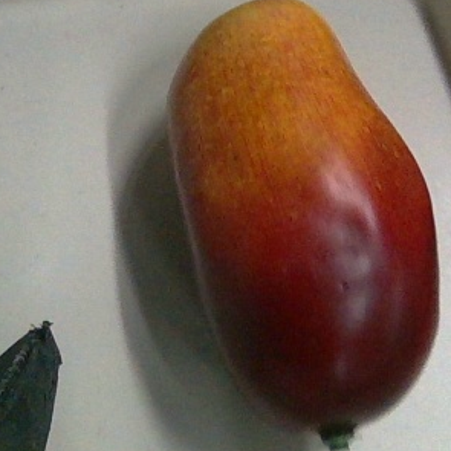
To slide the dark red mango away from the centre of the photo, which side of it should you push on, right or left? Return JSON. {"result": "left"}
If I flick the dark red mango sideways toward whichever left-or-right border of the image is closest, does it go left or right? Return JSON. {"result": "right"}
